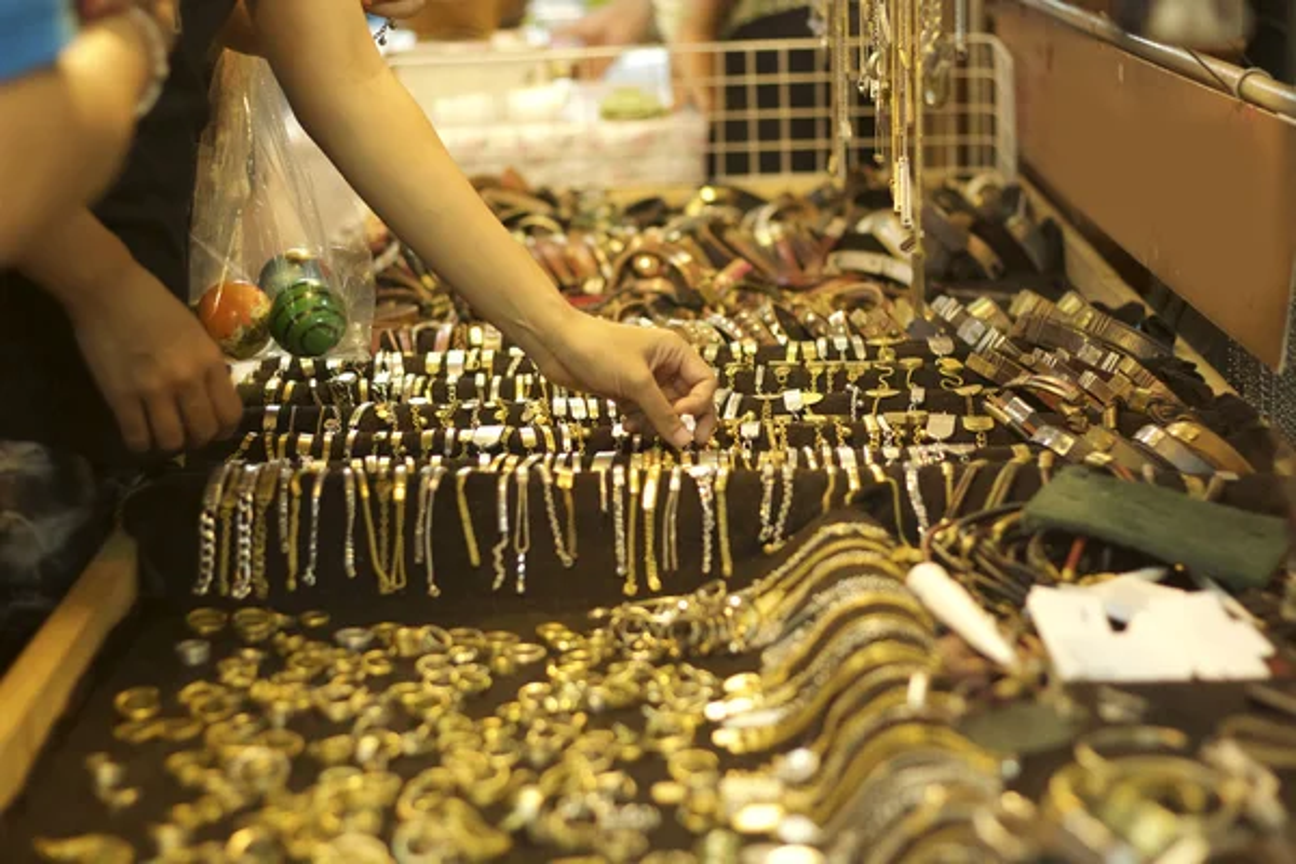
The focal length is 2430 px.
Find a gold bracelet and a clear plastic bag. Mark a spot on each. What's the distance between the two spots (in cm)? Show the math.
Gold bracelet: pixel (651, 525), depth ~ 148.8 cm
Clear plastic bag: pixel (275, 230), depth ~ 193.2 cm
Difference across the image ~ 37.0 cm
Depth difference = 193.2 - 148.8 = 44.4 cm
Total distance = sqrt(difference across the image**2 + depth difference**2) = sqrt(37.0**2 + 44.4**2) = 57.8 cm
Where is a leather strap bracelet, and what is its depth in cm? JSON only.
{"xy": [1119, 335], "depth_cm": 184.7}
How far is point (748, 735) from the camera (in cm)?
132.0
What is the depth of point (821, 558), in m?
1.430
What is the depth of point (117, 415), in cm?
148.5
